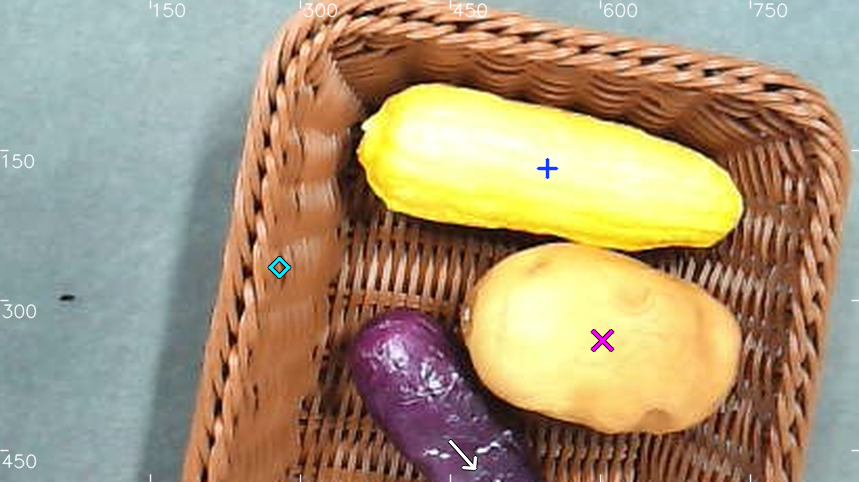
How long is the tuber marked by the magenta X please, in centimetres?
9.1
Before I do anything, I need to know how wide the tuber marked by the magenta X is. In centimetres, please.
5.6
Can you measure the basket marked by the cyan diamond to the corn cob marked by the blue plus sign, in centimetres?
9.1
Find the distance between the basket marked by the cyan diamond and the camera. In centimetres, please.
29.8
